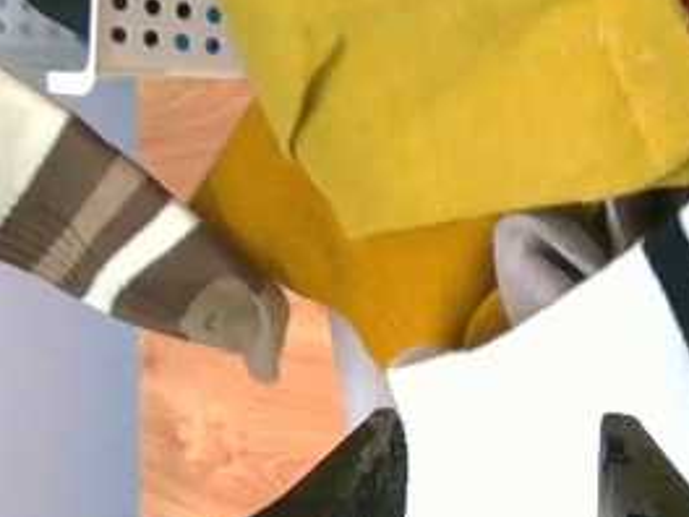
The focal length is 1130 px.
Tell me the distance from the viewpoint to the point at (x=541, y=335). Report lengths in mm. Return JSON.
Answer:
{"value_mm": 219}
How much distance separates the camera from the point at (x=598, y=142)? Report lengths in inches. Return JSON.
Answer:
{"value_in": 8.1}
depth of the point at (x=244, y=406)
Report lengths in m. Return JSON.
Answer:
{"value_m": 0.607}
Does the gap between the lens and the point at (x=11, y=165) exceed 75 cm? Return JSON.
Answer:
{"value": false}
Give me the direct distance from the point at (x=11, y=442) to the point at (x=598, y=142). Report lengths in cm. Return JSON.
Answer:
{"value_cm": 60.2}
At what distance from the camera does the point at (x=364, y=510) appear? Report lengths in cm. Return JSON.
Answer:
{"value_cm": 11.2}
